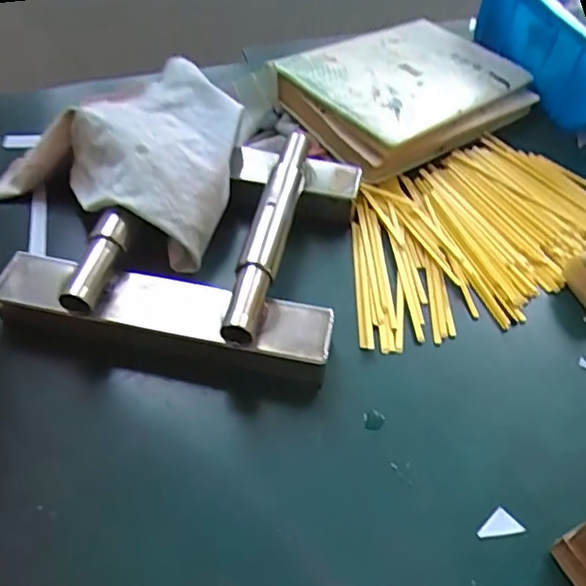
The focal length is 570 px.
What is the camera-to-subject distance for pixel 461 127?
0.478 meters

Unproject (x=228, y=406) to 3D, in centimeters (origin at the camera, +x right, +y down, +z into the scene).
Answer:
(-3.7, 6.5, 32.6)

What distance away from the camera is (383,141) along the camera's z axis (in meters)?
0.425

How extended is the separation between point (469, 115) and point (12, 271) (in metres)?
0.372

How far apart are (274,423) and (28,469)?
0.130m

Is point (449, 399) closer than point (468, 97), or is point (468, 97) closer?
point (449, 399)

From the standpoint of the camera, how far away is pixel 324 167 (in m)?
0.437

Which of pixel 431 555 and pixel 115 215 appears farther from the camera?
pixel 115 215

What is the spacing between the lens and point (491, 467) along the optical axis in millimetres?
307

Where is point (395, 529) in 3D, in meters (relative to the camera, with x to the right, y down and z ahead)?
(0.051, 0.118, 0.285)

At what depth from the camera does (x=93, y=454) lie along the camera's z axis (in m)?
0.302

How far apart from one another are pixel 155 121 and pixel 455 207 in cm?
22.9

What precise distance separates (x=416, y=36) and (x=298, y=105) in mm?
168

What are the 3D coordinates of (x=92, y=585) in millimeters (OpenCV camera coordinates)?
(-93, 137, 267)

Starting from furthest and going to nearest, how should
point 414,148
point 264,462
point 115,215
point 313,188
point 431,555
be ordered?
point 414,148
point 313,188
point 115,215
point 264,462
point 431,555

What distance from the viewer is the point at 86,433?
12.21 inches

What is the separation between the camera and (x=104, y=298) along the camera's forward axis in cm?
33.1

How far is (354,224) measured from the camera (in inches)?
16.45

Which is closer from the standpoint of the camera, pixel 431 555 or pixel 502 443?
pixel 431 555

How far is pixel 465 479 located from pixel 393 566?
0.061 m

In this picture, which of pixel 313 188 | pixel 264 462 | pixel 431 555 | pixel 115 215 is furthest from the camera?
pixel 313 188

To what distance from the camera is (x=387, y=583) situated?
26.9 cm

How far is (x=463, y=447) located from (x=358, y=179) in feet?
0.679
